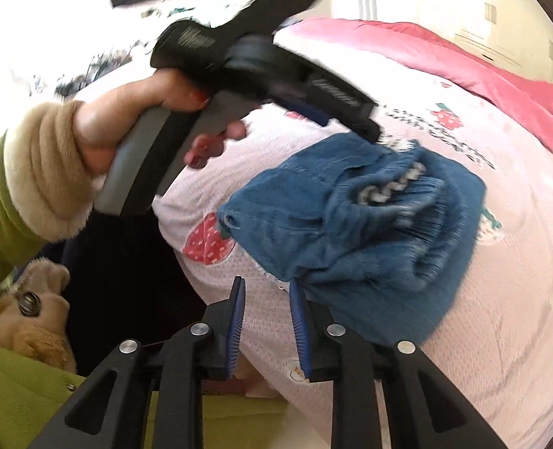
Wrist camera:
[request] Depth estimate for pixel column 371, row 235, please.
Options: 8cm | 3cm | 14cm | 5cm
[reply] 14cm
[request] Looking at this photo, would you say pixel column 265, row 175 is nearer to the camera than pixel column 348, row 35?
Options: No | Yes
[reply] Yes
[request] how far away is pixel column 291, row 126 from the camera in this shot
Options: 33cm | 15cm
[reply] 33cm
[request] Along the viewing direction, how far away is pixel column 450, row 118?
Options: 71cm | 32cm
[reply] 32cm
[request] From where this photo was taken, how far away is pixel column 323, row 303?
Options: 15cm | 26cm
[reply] 15cm
